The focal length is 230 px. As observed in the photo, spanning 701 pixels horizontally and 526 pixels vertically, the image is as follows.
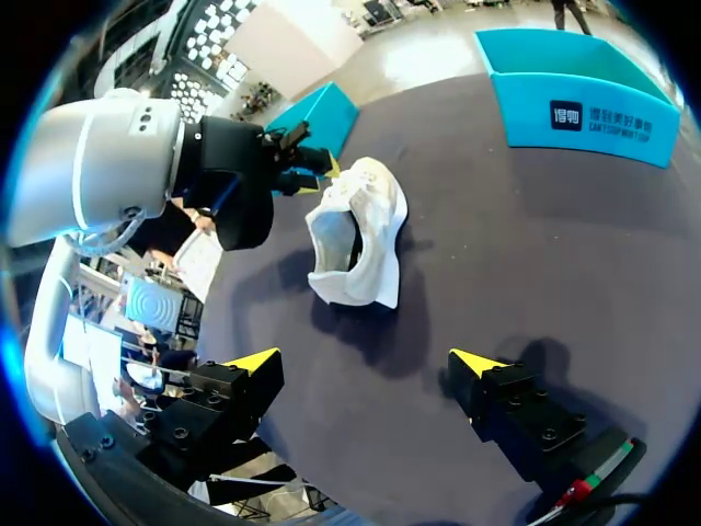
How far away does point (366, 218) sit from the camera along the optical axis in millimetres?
291

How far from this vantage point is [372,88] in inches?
97.06

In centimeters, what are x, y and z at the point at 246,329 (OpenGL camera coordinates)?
(-30.8, -15.5, -52.6)

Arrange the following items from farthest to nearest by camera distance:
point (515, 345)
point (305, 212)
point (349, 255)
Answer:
point (305, 212), point (349, 255), point (515, 345)

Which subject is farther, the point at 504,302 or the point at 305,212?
the point at 305,212

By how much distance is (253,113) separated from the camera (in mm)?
5343

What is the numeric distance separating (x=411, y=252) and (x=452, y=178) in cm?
14.6

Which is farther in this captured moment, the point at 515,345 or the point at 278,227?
the point at 278,227

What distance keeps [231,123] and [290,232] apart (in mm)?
415

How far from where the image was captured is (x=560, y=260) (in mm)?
209

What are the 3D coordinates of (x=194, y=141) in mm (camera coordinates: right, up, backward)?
(-126, 93, -114)

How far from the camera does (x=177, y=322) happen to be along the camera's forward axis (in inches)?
92.19

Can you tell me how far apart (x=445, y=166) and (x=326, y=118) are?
358 millimetres

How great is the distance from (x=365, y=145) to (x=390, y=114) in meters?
0.125

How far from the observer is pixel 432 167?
37.0 cm

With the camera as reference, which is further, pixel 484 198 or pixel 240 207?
pixel 484 198

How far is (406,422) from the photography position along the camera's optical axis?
249 mm

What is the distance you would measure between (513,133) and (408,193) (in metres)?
0.216

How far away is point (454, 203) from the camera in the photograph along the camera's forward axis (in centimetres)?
32.3

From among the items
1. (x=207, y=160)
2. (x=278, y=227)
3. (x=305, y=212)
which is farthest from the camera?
(x=278, y=227)

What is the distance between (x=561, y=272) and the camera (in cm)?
20.4

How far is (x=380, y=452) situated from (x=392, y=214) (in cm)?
34.8

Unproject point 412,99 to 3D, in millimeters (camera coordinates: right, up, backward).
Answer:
(124, 456, -486)
